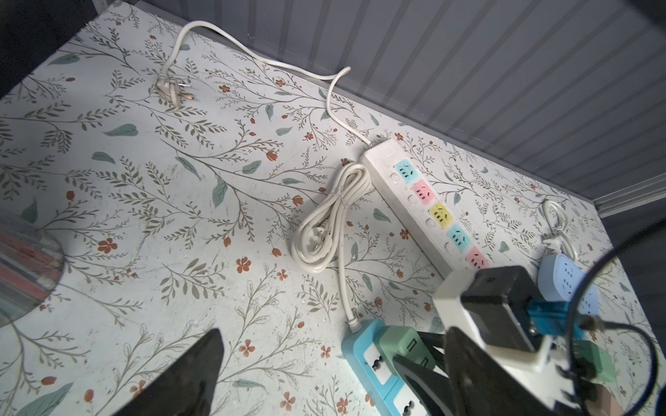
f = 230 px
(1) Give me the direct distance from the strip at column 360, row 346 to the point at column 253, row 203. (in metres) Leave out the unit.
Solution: 0.200
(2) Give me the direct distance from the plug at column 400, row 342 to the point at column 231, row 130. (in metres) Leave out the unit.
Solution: 0.324
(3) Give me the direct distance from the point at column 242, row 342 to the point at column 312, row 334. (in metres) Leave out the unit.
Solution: 0.073
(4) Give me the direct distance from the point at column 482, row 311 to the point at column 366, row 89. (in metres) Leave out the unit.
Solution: 0.460
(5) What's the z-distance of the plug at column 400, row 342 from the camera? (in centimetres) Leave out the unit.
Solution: 21.6
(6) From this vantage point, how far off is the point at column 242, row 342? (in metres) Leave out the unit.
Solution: 0.237
